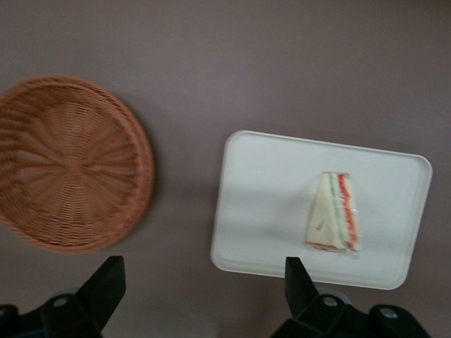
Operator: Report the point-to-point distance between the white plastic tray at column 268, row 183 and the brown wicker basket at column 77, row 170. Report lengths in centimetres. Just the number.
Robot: 34.6
